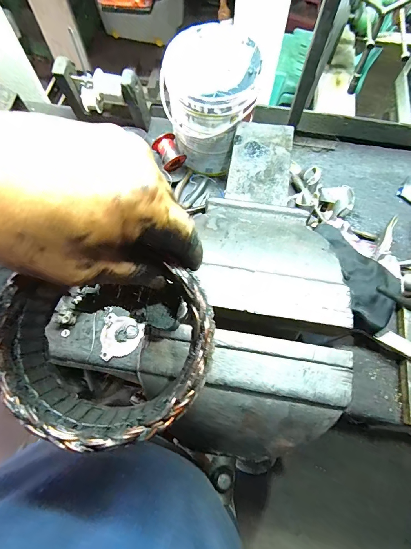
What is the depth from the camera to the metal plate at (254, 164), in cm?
51.7
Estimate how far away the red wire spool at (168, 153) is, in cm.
64.7
